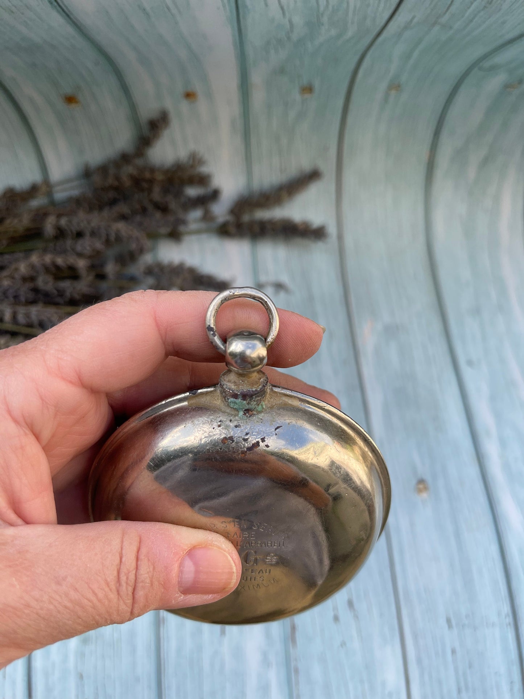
From where the picture was taken, the metal ring seen at (239,295) is about 6.3 in away.
The estimated depth of the surface at (334,13) from the camera is 7.8 in.
The depth at the dried lavender flower head seen at (274,194) is 9.7 in.
In this image, the depth of the surface at (496,327) is roughly 10.3 in.
Along the camera's viewing axis, the surface at (313,449) is 6.3 in out.
